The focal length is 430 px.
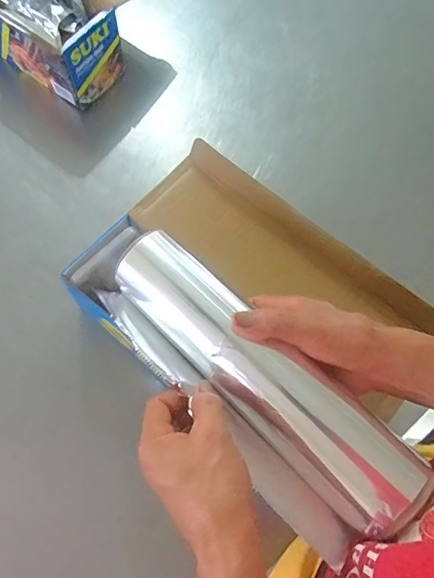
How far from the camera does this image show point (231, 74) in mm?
700

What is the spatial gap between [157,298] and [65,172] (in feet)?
1.06

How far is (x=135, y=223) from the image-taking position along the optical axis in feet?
1.60

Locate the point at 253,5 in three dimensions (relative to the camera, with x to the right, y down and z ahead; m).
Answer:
(0.058, -0.477, 0.741)

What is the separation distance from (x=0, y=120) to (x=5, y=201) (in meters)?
0.14

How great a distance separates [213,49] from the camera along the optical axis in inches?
27.19

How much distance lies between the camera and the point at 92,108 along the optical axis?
66.8cm

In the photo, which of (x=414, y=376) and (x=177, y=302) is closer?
(x=414, y=376)

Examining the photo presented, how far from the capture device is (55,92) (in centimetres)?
65.9

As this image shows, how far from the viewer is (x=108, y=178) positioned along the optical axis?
2.008 feet

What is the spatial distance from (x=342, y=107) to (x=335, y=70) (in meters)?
0.07

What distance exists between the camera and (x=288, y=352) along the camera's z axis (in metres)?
0.37

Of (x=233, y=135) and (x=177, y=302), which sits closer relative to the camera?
(x=177, y=302)

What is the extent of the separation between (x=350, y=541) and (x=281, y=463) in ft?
0.24

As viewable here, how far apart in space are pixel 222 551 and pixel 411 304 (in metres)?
0.30

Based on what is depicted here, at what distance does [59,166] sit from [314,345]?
0.47 metres

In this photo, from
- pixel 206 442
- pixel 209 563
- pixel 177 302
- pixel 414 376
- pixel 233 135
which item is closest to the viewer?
pixel 209 563

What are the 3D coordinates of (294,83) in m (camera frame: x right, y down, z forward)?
(0.124, -0.342, 0.739)

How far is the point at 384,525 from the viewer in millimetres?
330

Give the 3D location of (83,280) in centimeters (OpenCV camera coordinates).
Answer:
(-15.1, -0.9, 47.0)

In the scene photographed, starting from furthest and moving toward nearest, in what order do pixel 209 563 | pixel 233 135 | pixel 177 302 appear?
pixel 233 135, pixel 177 302, pixel 209 563

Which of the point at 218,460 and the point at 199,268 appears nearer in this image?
the point at 218,460

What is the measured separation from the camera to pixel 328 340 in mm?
356
